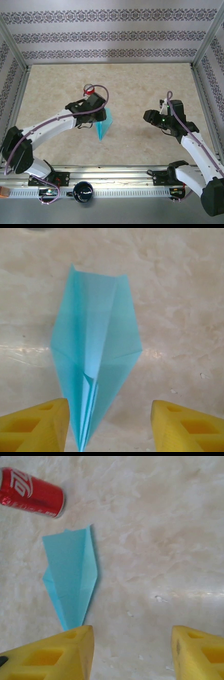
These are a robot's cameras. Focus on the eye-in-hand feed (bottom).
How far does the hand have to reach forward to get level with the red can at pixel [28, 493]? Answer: 0.289 m ahead.
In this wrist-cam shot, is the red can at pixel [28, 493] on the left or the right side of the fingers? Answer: Left, I think.
